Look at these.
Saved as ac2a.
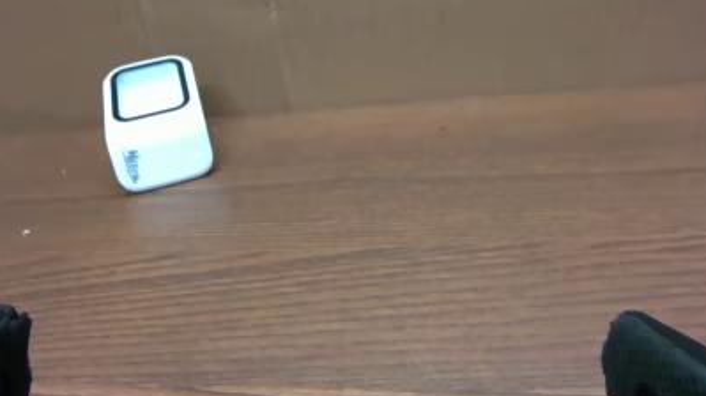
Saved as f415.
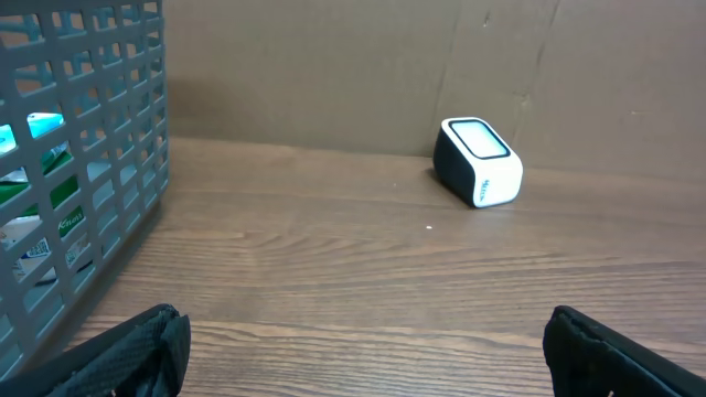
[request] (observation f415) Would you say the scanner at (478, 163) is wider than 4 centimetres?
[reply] yes
